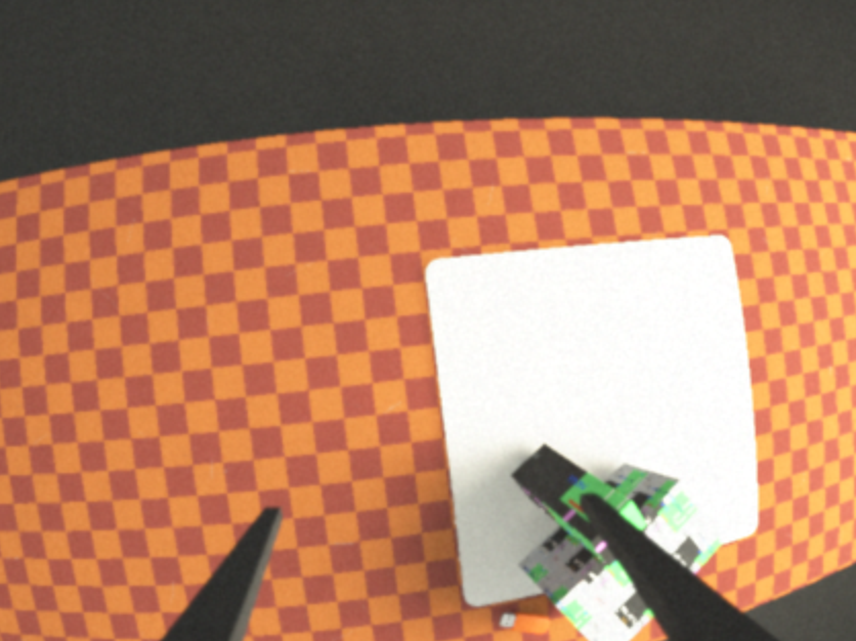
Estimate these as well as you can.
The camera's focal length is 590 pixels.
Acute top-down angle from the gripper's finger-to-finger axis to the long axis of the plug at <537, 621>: 16 degrees
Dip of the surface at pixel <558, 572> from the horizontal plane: 90 degrees
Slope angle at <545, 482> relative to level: 69 degrees
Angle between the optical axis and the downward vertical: 9 degrees
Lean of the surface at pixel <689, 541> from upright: 90 degrees
